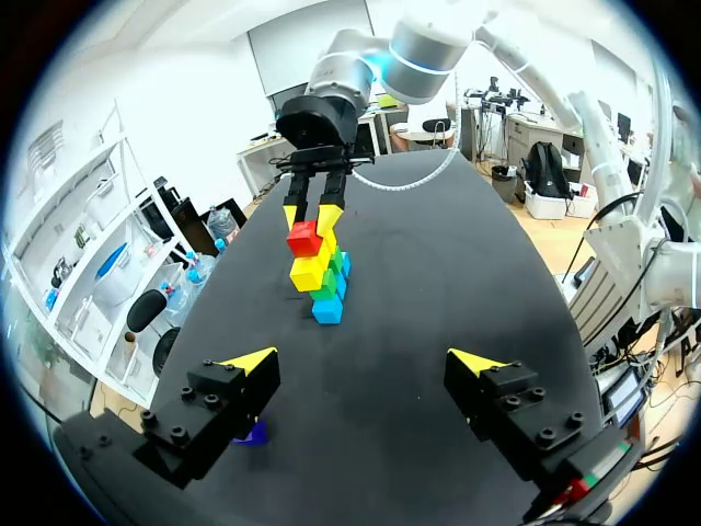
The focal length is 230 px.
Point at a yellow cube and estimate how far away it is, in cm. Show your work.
Position in the image: (308, 271)
Edges: (306, 258), (321, 285)
Size in the image = √((321 - 306)² + (285 - 258)²) = 31 px
Physical size ≈ 3.8 cm
Depth = focal length × physical size / size in the image = 230 × 3.8 / 31 = 28.2 cm
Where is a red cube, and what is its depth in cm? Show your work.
Position in the image: (302, 240)
Edges: (302, 221), (306, 256)
Size in the image = √((306 - 302)² + (256 - 221)²) = 35 px
Physical size ≈ 4.2 cm
Depth = focal length × physical size / size in the image = 230 × 4.2 / 35 = 27.6 cm
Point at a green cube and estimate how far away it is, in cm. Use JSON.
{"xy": [326, 293], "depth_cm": 29.2}
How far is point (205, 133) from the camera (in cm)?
185.2
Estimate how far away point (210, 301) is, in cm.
39.7
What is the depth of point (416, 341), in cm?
26.5
